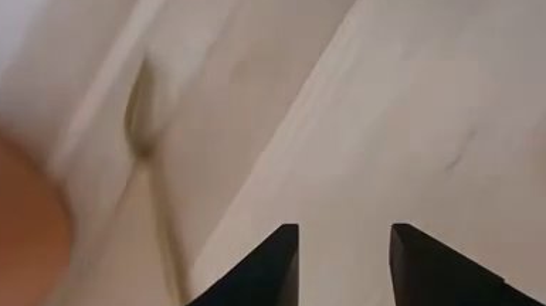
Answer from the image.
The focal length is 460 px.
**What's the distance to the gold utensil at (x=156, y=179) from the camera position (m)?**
0.226 m

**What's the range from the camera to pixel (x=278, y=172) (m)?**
0.212 m

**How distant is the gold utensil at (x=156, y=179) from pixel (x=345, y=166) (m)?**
0.091 m

